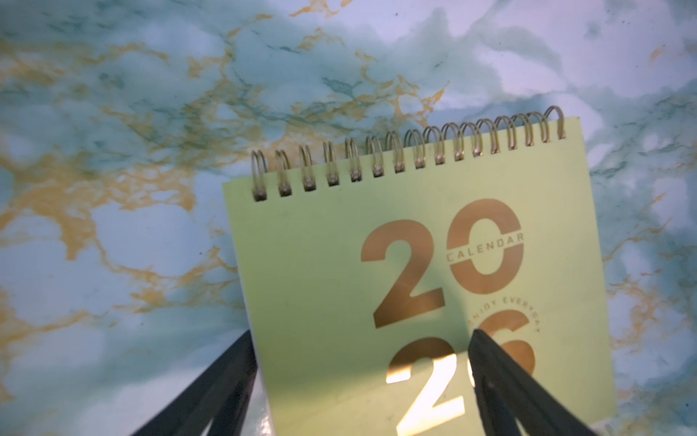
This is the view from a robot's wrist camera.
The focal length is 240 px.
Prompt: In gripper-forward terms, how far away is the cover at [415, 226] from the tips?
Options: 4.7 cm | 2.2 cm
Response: 2.2 cm

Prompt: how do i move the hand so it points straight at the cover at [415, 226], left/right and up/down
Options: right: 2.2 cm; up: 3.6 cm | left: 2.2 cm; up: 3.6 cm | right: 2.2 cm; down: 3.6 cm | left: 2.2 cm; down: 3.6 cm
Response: right: 2.2 cm; up: 3.6 cm

